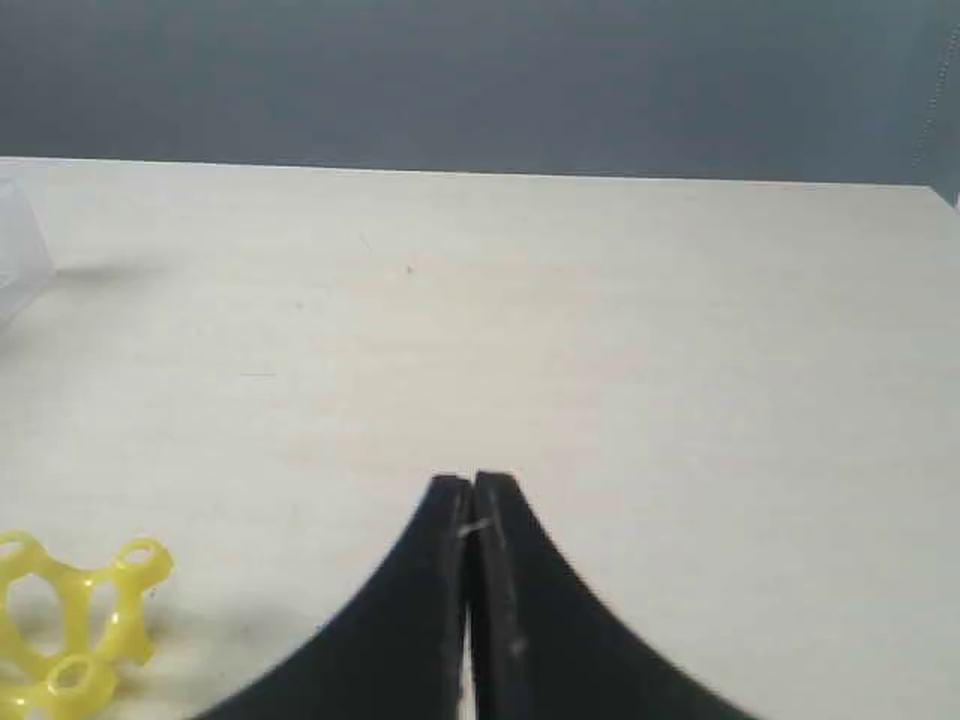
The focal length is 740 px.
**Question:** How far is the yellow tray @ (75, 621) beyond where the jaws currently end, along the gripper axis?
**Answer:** 12.9 centimeters

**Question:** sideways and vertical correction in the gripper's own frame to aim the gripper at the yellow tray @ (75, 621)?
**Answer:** left 15.2 centimeters / down 13.3 centimeters

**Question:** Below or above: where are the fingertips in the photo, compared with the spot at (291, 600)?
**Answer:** above

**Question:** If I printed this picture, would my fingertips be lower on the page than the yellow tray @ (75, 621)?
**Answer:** no

